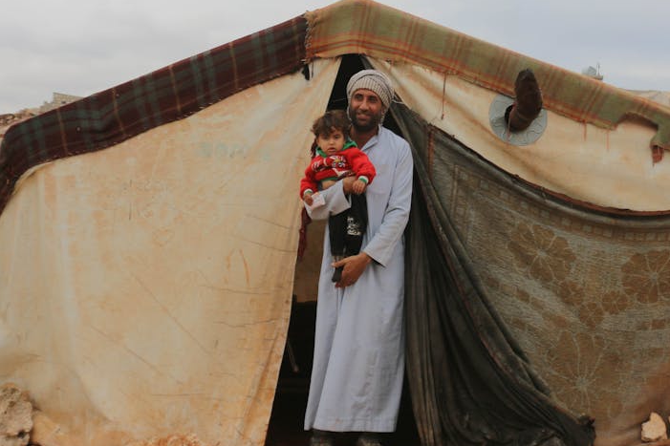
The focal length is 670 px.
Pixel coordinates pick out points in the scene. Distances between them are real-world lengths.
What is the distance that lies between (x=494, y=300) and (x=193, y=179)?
5.28ft

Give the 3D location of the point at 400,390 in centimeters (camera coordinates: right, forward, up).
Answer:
(32, 320, -78)

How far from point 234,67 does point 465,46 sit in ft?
3.87

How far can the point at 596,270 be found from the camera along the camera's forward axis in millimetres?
3298

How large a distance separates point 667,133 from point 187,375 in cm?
274

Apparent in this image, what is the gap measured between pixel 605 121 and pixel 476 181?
0.80m

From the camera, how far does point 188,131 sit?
3.41 meters

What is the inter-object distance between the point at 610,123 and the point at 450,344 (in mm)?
1438

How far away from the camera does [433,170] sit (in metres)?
3.31

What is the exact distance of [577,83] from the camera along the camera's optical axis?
132 inches

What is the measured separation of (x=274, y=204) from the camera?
3336mm

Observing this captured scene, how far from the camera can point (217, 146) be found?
339 centimetres

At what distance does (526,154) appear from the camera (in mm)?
3354

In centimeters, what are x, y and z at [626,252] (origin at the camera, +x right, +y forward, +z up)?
(149, 331, -15)

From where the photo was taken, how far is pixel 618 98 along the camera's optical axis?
336cm

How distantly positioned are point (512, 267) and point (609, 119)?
3.16 ft

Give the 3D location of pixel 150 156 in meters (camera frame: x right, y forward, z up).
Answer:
(-0.92, 3.42, 0.34)

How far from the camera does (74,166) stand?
3489 mm
